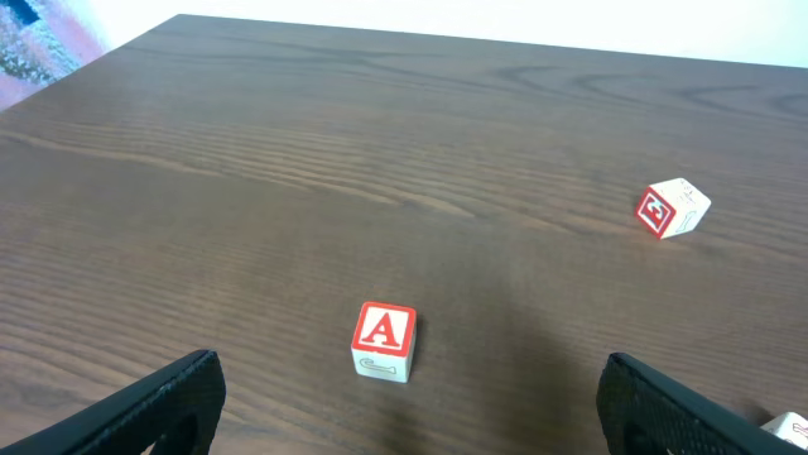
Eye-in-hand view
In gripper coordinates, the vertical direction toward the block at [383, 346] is down.
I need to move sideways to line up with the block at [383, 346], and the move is 1.2 cm to the left.
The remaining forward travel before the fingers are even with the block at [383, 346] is 9.3 cm.
